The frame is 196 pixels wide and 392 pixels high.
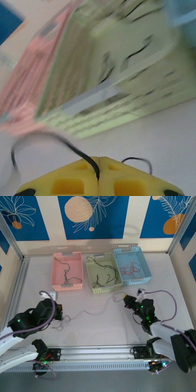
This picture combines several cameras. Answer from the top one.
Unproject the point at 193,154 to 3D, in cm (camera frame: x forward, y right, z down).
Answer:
(18.7, 8.8, 5.2)

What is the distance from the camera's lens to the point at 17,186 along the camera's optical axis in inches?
14.98

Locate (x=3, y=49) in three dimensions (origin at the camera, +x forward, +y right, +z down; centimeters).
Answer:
(82.8, -39.0, -19.8)

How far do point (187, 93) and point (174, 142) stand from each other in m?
0.053

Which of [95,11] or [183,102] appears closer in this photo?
[183,102]

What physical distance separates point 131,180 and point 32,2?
0.651 metres

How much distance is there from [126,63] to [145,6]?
0.142m

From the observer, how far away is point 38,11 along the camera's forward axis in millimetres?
622

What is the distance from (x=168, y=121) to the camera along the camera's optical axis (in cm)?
22.5

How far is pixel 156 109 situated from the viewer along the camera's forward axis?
0.787ft

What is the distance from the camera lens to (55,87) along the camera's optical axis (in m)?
0.324

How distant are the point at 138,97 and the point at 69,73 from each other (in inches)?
7.01

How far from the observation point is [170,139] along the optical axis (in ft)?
0.696

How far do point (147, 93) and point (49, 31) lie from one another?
1.435 feet

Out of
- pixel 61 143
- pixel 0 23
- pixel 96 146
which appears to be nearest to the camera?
pixel 96 146

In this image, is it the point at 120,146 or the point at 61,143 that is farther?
the point at 61,143

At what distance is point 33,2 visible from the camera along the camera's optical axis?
1.963ft

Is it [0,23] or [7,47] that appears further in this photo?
[7,47]

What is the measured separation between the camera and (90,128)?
11.32 inches

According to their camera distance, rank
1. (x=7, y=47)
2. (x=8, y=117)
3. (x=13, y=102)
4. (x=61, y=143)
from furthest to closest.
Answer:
(x=7, y=47), (x=13, y=102), (x=8, y=117), (x=61, y=143)

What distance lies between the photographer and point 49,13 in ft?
2.038

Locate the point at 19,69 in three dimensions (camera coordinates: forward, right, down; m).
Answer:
(0.572, -0.222, -0.080)

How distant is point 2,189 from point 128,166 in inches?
16.88
